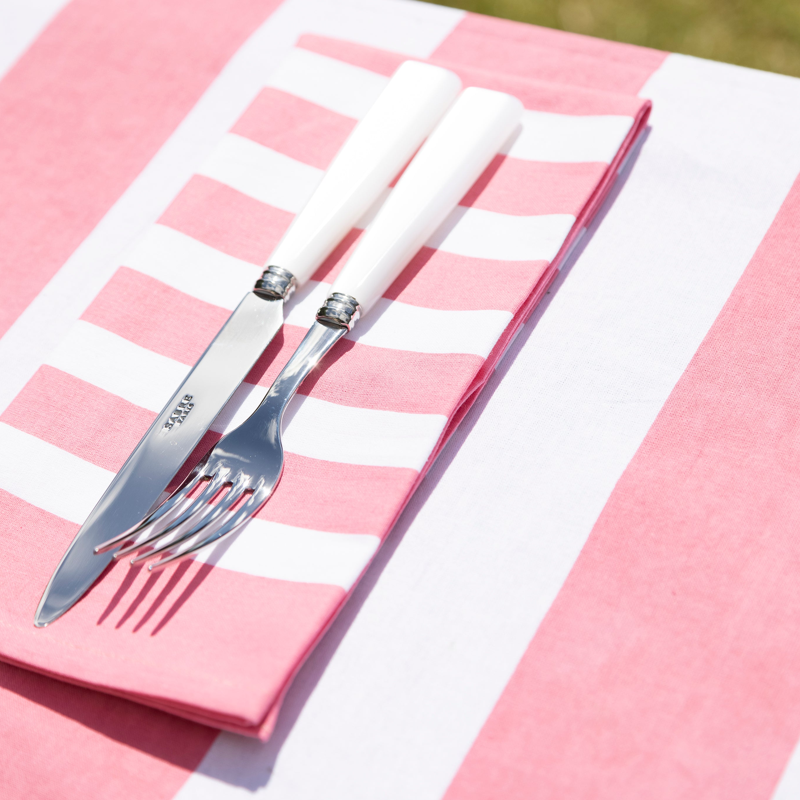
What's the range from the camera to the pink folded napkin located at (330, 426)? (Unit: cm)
34.0 centimetres
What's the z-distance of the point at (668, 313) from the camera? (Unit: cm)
36.5 centimetres
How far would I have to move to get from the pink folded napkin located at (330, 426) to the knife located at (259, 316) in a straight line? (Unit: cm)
4.4 centimetres
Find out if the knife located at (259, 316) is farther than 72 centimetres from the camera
nope
